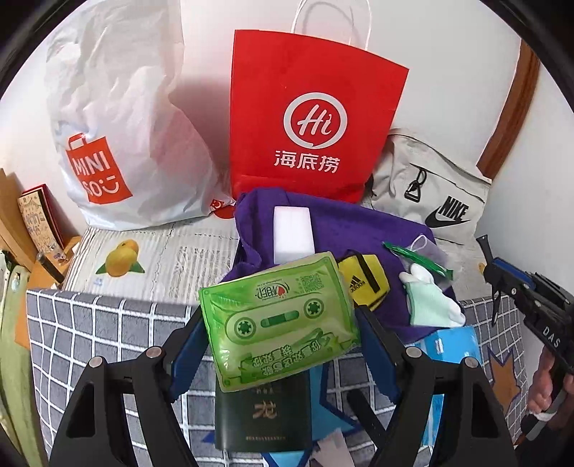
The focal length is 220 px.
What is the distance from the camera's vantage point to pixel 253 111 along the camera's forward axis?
0.241m

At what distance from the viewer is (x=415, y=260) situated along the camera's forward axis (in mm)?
299

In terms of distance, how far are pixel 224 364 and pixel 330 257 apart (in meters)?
0.074

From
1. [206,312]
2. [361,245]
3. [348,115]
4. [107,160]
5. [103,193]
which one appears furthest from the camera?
[361,245]

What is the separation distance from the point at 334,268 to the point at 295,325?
35 mm

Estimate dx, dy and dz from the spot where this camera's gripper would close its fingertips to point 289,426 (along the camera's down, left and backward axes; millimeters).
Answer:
(104, -5, -2)

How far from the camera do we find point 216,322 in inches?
3.67

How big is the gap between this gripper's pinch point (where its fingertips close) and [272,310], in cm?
3.4

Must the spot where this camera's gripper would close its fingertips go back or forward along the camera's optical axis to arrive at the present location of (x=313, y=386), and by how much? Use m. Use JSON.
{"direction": "forward", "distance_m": 0.075}

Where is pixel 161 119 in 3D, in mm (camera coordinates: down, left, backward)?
(-136, 126, -175)

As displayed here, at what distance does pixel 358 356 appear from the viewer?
0.760 ft

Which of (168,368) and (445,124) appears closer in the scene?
(168,368)

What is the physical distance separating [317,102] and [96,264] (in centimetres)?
38.4

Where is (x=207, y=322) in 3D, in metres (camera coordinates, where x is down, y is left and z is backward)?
(0.033, 0.035, -0.093)

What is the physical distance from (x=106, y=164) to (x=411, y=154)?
451 mm

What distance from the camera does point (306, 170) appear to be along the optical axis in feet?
1.041

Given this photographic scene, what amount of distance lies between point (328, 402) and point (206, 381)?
134 millimetres

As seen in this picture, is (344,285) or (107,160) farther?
(107,160)

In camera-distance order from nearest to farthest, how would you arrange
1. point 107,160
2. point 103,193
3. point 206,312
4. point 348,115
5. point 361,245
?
point 206,312 → point 107,160 → point 103,193 → point 348,115 → point 361,245

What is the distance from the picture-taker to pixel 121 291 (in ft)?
0.756

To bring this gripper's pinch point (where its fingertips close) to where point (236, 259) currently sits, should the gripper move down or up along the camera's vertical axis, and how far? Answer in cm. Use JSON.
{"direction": "up", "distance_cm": 2.4}

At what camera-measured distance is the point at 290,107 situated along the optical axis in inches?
9.32

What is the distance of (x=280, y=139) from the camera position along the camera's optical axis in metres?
0.275

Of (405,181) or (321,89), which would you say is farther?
(405,181)

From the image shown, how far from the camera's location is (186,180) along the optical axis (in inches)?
10.26

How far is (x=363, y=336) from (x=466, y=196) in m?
0.448

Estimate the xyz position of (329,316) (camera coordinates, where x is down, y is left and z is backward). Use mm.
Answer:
(32, -22, -99)
